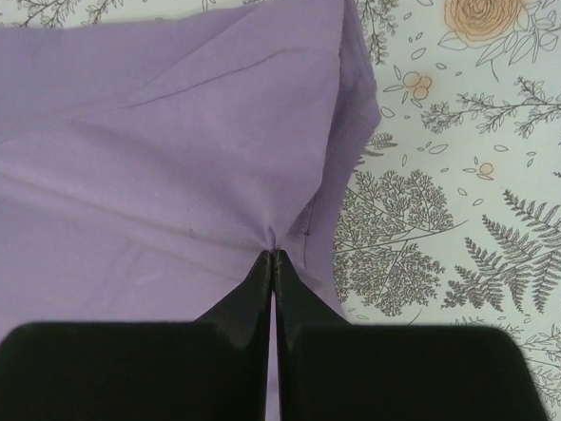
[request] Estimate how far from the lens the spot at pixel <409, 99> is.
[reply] approximately 22.2 centimetres
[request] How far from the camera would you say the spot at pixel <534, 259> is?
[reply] approximately 24.2 centimetres
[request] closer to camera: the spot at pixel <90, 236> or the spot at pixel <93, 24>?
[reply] the spot at pixel <93, 24>
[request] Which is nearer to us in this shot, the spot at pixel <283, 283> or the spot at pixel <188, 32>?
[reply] the spot at pixel <283, 283>
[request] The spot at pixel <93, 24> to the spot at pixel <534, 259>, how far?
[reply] approximately 32.1 centimetres
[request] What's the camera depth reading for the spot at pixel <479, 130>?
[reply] approximately 22.2 centimetres
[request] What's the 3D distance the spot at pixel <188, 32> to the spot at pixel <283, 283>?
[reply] approximately 18.5 centimetres
